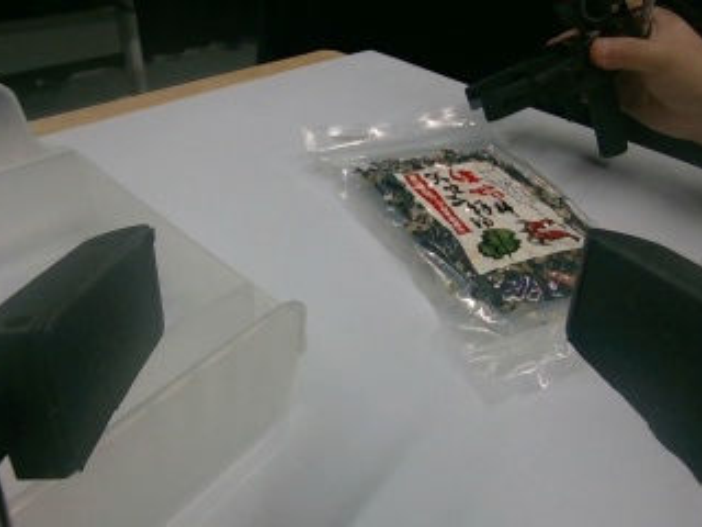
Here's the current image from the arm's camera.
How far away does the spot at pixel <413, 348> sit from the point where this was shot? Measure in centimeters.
approx. 26.9 cm
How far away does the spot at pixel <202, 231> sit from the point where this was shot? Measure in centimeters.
approx. 32.2 cm
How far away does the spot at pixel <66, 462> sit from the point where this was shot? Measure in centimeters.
approx. 6.5 cm
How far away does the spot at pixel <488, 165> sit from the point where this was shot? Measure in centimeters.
approx. 41.6 cm
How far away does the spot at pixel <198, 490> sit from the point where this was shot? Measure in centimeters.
approx. 18.7 cm
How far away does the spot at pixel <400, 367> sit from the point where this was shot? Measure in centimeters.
approx. 25.7 cm
